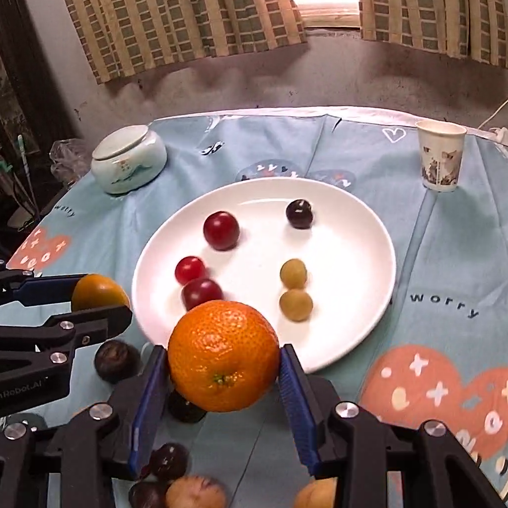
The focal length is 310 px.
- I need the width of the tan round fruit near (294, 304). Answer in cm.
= 2.8
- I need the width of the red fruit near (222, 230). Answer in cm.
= 3.9
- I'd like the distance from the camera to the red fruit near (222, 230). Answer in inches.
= 12.6
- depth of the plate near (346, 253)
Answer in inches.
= 11.4
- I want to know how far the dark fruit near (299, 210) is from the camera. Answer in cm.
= 32.0
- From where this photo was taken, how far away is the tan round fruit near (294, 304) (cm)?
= 24.6
